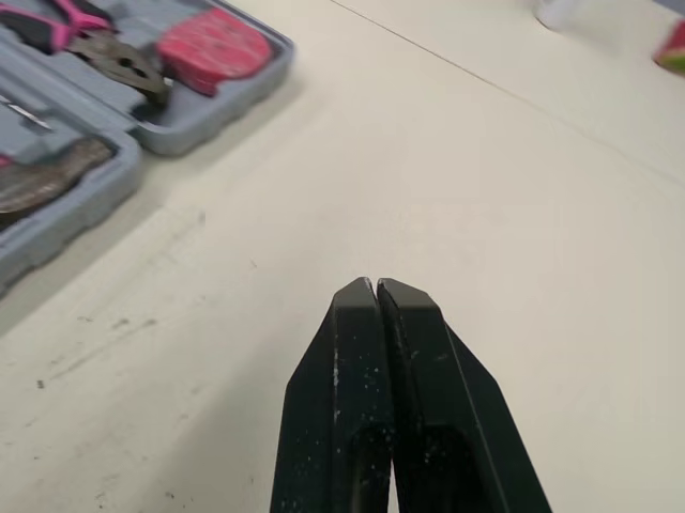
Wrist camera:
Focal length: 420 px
Looking at point (216,296) and the case at pixel (198,119), what sits nearer the lens is point (216,296).
Point (301,408) appears at a camera distance of 6 cm.
The camera sees point (41,401) at a depth of 14 cm.
